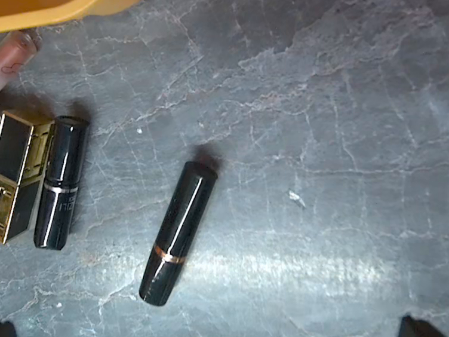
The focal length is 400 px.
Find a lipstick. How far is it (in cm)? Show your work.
Position in the image: (195, 184)
Endpoints: (149, 304), (203, 164)
Size in the image = √((203 - 149)² + (304 - 164)²) = 150 px
Real size ≈ 8.2 cm
Distance from the camera = focal length · real size / size in the image = 400 · 8.2 / 150 = 21.9 cm
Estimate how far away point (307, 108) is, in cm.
21.7
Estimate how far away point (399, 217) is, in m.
0.210
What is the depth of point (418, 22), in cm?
19.9
